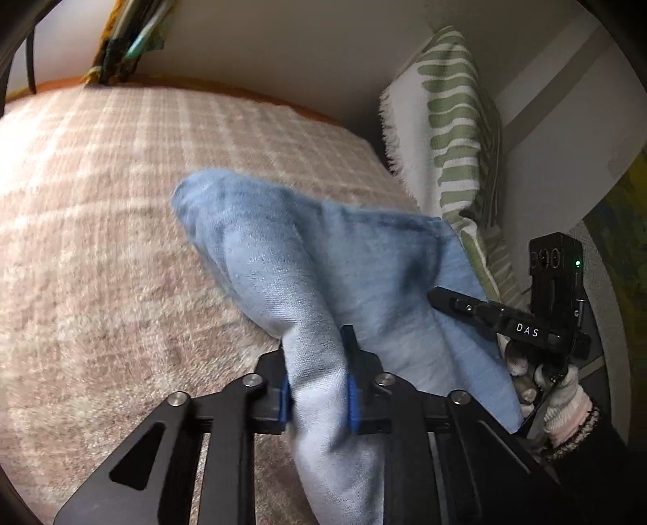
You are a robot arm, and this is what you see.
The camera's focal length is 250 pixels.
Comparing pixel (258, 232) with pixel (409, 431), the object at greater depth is pixel (258, 232).
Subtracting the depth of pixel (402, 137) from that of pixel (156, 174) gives -284mm.
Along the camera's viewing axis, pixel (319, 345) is 87mm out.
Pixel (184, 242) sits 118mm from the camera.
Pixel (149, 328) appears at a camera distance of 85mm.
